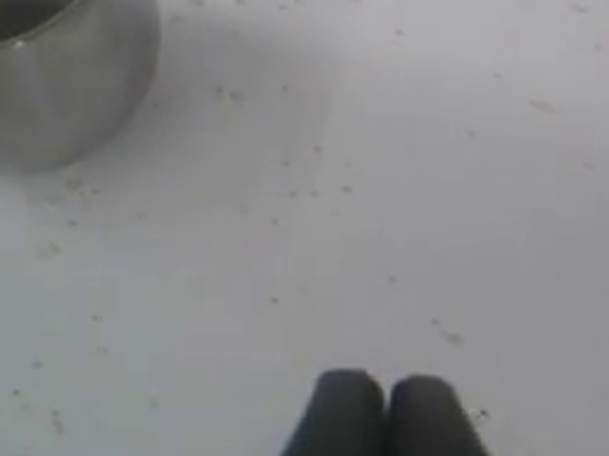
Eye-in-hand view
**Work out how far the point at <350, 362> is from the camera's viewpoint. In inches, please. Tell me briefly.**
In camera coordinates, the point at <350, 362> has a depth of 12.5 inches.

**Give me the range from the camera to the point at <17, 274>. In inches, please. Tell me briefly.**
The point at <17, 274> is at a depth of 12.9 inches.

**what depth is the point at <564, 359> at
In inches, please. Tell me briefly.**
In camera coordinates, the point at <564, 359> has a depth of 12.4 inches.

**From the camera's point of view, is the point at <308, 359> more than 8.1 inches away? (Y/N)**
Y

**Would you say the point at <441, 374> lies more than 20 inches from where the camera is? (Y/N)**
N

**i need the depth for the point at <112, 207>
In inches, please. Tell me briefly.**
The point at <112, 207> lies at roughly 13.3 inches from the camera.

